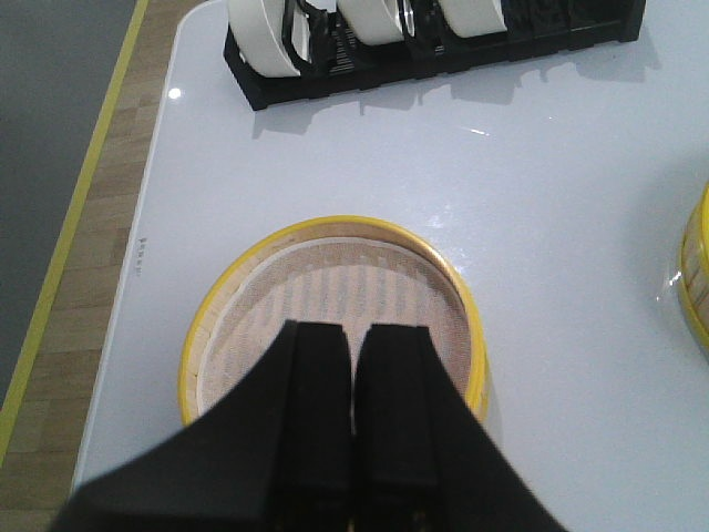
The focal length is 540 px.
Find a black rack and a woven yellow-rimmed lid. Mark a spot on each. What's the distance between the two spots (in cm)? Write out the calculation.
Black rack: pixel (543, 27), depth ~ 53.9 cm
Woven yellow-rimmed lid: pixel (356, 272), depth ~ 45.2 cm
Difference in the image plane ~ 30.0 cm
Depth difference = 53.9 - 45.2 = 8.7 cm
Distance = sqrt(difference in the image plane**2 + depth difference**2) = sqrt(30.0**2 + 8.7**2) = 31.2 cm
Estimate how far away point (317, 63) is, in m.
0.592
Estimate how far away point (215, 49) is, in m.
0.688
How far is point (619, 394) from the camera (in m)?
0.378
